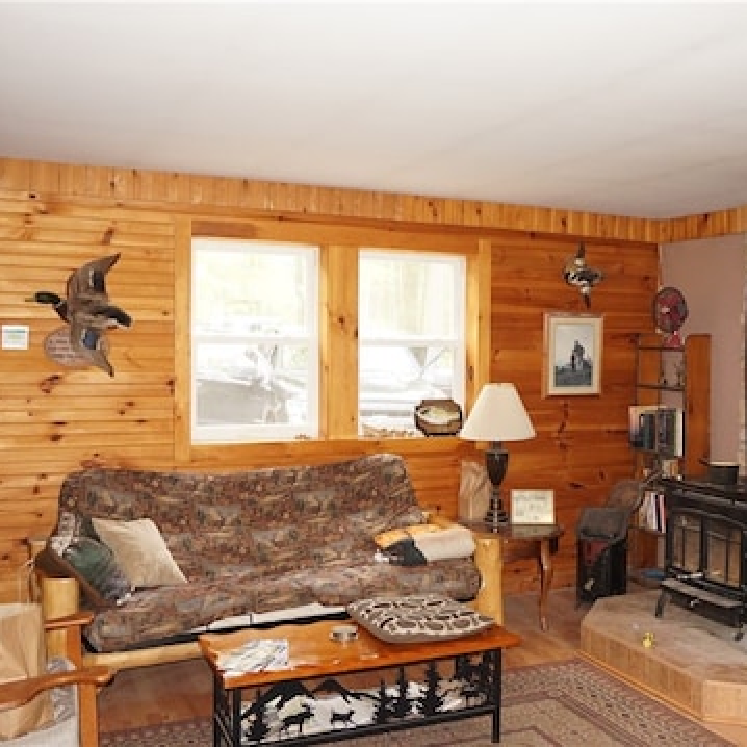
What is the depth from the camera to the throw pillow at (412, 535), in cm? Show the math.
Opposite edges: (374, 541), (443, 527)
Real size across the line of sight ≈ 35.9 cm
Size in the image = sqrt((443 - 374)^2 + (541 - 527)^2) = 70 px
Focal length ≈ 870 px
Depth = focal length * real size / size in the image = 870 * 35.9 / 70 = 446.2 cm
